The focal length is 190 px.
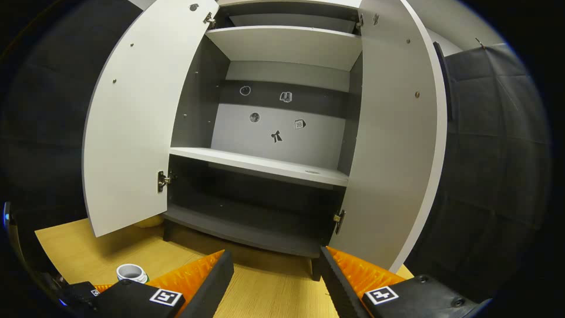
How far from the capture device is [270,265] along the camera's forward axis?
500mm

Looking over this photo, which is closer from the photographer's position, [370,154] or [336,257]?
[336,257]

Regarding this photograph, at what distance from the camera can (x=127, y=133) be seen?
0.966ft

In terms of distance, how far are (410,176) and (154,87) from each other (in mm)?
515

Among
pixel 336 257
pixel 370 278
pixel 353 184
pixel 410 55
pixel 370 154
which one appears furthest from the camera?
pixel 353 184

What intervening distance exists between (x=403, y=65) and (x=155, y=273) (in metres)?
0.739

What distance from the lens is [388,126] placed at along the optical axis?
24.6 centimetres

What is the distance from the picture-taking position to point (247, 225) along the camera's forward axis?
1.758 ft

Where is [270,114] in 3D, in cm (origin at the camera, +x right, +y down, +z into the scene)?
(-4.3, -18.3, 67.0)

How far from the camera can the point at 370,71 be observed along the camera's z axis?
328 millimetres

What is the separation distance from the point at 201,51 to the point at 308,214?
76.2 cm

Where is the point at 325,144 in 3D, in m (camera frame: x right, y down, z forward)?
(0.153, -0.058, 0.659)

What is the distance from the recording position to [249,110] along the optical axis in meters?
0.676

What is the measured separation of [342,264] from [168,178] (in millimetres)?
498

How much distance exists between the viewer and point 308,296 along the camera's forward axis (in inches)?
14.90

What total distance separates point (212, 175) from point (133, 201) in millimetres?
384

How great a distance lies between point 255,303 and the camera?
331mm

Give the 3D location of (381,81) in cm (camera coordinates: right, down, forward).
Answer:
(17.4, -15.5, 27.1)

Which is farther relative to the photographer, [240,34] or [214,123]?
[214,123]

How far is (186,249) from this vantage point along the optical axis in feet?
1.621

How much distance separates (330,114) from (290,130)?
0.530ft

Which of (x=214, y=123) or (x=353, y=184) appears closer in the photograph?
(x=353, y=184)

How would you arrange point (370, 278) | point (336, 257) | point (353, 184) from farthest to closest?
point (353, 184) > point (336, 257) > point (370, 278)
